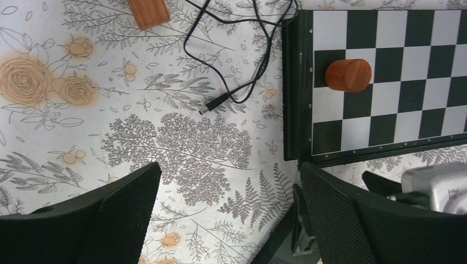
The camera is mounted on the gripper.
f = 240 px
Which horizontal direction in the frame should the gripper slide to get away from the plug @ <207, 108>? Right
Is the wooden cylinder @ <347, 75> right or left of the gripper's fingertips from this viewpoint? Right
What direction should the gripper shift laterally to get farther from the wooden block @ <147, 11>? Right
